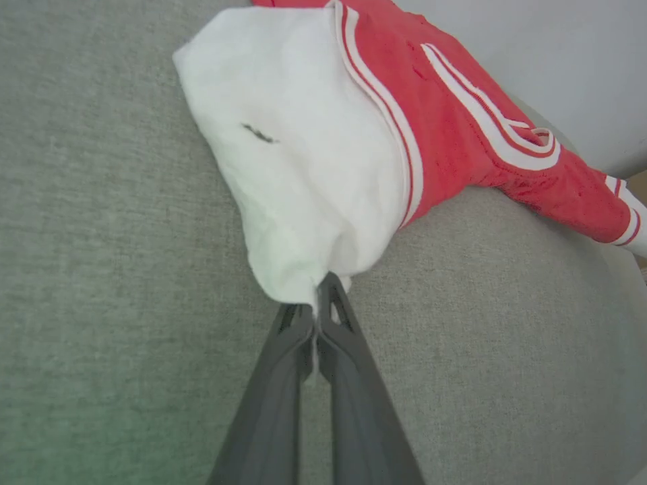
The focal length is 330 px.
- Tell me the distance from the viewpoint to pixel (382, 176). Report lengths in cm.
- Its depth is about 13.4 cm.
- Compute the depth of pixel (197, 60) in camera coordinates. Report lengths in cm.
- 11.6 cm, roughly.
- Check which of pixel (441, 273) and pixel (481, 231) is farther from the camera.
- I'd go with pixel (481, 231).
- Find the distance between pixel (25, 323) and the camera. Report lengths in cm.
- Somewhere near 8.9 cm.
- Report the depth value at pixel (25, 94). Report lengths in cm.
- I'd estimate 10.5 cm.
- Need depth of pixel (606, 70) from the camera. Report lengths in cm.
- 61.7 cm, roughly.
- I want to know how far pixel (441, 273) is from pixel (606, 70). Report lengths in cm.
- 74.2 cm
